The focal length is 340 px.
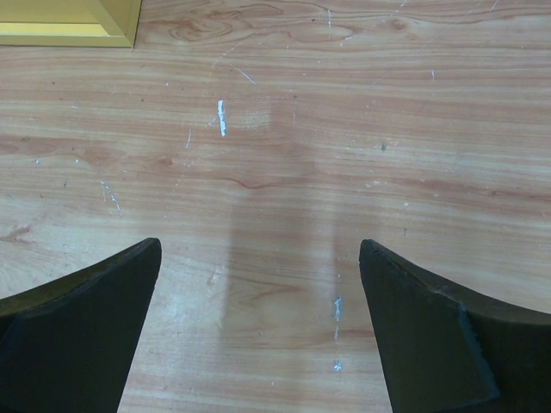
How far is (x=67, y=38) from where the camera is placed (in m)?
0.235

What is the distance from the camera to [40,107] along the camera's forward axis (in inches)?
9.40

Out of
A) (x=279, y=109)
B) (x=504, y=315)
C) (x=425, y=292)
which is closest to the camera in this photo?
(x=504, y=315)

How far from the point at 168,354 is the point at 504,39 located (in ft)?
0.968

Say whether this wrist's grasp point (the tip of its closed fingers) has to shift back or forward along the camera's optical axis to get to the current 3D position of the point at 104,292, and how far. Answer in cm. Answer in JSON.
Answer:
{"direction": "back", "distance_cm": 4.8}

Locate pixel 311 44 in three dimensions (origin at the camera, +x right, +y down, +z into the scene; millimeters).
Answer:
(26, -110, 230)

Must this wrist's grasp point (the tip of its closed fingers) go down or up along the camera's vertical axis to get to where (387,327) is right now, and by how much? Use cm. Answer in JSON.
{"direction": "down", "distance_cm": 2.3}

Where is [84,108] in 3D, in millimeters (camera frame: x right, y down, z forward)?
(-133, -68, 235)

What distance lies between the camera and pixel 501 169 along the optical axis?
20.4cm

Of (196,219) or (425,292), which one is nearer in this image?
(425,292)

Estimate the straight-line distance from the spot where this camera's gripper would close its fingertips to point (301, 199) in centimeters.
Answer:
7.0

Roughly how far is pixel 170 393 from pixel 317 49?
9.41 inches

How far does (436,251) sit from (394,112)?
9.2 cm

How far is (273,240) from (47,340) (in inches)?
5.59

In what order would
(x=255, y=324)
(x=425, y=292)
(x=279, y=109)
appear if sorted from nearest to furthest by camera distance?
1. (x=425, y=292)
2. (x=255, y=324)
3. (x=279, y=109)

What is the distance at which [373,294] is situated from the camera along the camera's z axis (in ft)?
0.429

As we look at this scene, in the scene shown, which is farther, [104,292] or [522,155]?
[522,155]

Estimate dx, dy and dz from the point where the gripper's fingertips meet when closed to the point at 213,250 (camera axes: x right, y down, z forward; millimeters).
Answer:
(-31, 10, 61)

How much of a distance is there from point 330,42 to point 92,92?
17.1 cm

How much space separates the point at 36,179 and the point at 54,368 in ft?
0.641

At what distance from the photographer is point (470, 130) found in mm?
210

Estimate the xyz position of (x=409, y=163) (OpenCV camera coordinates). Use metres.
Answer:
(0.086, -0.025, 0.209)

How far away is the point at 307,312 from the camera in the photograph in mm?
198

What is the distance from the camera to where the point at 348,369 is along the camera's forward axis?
19.1 centimetres

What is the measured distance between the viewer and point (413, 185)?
0.207 meters

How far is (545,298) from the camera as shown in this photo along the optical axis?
0.189m

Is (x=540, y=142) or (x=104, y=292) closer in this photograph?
(x=104, y=292)
